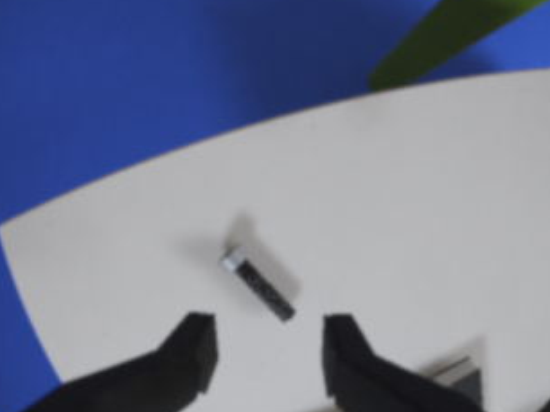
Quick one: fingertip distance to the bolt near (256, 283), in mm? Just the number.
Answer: 69
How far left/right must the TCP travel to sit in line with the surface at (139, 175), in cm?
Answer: left: 8.5
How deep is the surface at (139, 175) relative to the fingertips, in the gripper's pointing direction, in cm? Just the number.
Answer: 7.9
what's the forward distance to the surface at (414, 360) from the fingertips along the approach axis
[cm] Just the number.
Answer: 8.5
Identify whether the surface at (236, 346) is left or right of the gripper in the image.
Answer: left
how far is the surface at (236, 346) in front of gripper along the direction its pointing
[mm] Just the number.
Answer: 81
